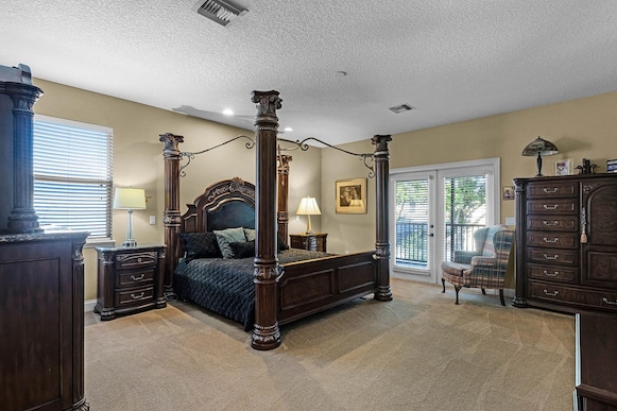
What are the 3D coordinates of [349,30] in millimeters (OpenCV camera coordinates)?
(347, -1449, 2643)

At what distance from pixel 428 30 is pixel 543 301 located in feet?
11.7

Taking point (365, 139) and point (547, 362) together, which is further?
point (365, 139)

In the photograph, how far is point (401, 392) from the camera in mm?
2215

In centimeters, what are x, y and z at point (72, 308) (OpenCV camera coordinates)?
(-141, 62, 196)

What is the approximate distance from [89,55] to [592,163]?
5.89 meters

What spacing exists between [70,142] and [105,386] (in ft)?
9.94

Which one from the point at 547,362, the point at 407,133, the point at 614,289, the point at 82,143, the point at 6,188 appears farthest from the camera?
the point at 407,133

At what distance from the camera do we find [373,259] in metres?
4.50

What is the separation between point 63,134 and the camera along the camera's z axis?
3.98 metres

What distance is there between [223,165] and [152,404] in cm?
395

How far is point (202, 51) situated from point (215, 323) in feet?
9.34

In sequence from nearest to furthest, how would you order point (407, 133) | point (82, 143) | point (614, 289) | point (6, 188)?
1. point (6, 188)
2. point (614, 289)
3. point (82, 143)
4. point (407, 133)

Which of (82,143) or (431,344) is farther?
(82,143)

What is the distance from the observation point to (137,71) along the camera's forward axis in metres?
3.50

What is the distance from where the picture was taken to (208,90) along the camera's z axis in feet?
13.2

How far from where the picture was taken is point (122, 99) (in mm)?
4397

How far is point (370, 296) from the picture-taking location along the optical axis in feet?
15.4

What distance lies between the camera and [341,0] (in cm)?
229

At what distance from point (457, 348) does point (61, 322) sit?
3.07 metres

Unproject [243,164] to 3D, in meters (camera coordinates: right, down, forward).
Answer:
(-1.15, -0.74, 5.78)

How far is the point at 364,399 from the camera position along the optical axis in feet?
7.01

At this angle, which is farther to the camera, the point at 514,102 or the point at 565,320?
the point at 514,102
